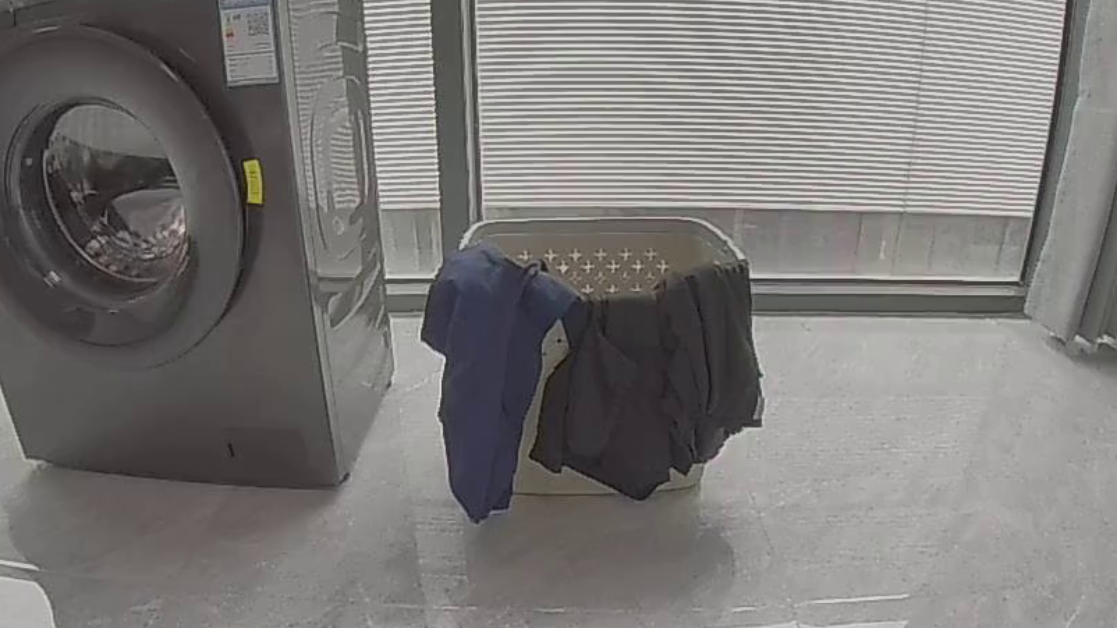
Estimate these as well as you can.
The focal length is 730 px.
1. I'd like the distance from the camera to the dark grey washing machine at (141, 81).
31.3 in
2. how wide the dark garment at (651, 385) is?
10.9 in
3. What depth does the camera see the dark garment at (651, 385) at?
36.0 in
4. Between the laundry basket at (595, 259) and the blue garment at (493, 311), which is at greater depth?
the laundry basket
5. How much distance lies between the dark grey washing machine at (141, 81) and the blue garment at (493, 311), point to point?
20.2 in
